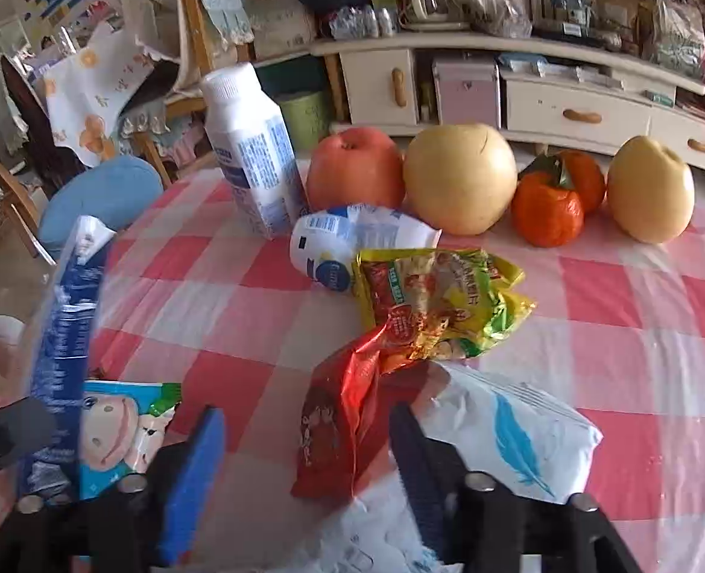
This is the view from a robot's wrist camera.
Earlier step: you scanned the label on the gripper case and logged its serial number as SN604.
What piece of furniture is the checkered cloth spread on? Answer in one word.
Table
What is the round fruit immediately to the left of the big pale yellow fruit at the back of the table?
It is a reddish-pink apple.
What is the distance between the surface at x=604, y=429 and the white tissue pack located at x=377, y=563, measured point to point? Roughly is fine. Don't use digits.
One hundred twenty-eight millimetres
Who's closer to the camera, the surface at x=359, y=192 or the white tissue pack located at x=377, y=563?
The white tissue pack located at x=377, y=563
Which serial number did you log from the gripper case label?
The serial number you logged was SN604.
Looking at this photo, is the surface at x=292, y=482 or the surface at x=300, y=356 farther from where the picture was taken?
The surface at x=300, y=356
The red snack wrapper located at x=342, y=423 — depth? Roughly is fine. Don't use digits.
One hundred thirty millimetres
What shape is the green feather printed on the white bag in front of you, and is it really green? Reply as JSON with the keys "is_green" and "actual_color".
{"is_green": false, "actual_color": "blue"}
